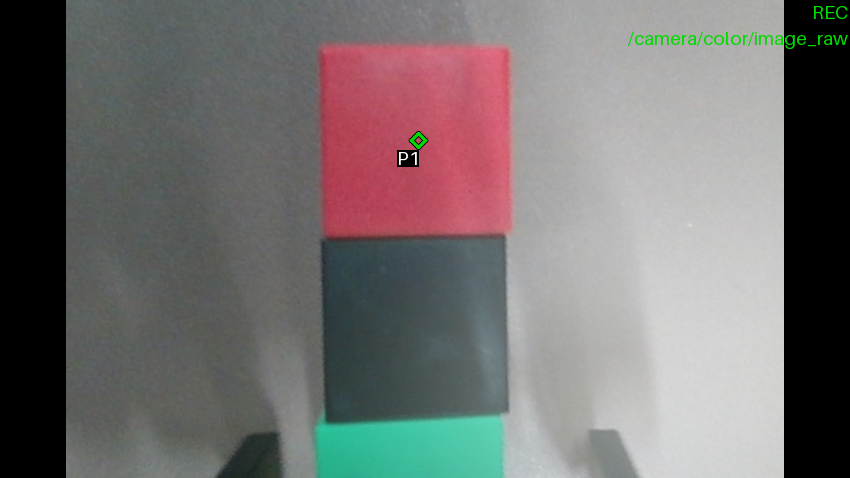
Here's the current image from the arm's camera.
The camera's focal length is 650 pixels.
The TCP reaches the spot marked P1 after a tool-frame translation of 0 mm left, 79 mm up and 39 mm back.
